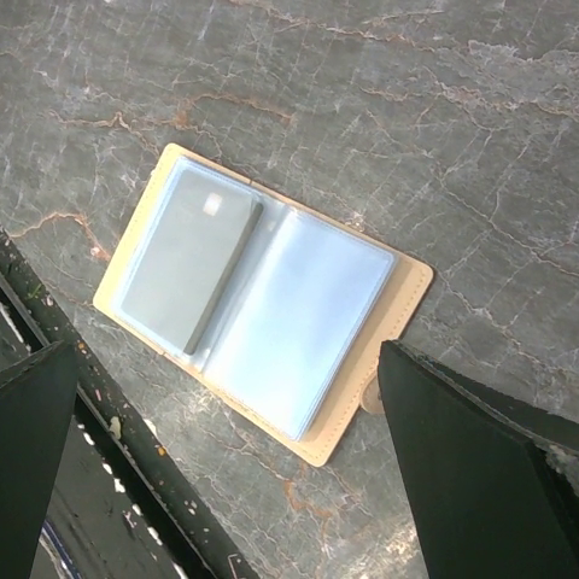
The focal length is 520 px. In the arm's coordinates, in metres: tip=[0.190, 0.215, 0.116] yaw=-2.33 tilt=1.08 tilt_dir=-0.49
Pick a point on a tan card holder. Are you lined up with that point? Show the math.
Tan card holder: pixel (409, 280)
Where the gripper would land if lowered vertically: (322, 355)
Gap right in the image ≈ 0.038 m
Gap up in the image ≈ 0.033 m
Image right, in the arm's axes = (cos(yaw), sin(yaw)) = (cos(-2.33), sin(-2.33)) = (-0.688, -0.725)
Image up, in the arm's axes = (-sin(yaw), cos(yaw)) = (0.725, -0.688)
Move = gap right × image right + gap up × image up = 0.038 × (-0.688, -0.725) + 0.033 × (0.725, -0.688) = (-0.002, -0.050) m
New position = tip + move = (0.190, 0.215) + (-0.002, -0.050) = (0.188, 0.165) m
Length of the move = √((-0.002)² + (-0.050)²) = 0.050 m
Lined up (within 0.02 m)? 0.050 ≥ 0.02, so no
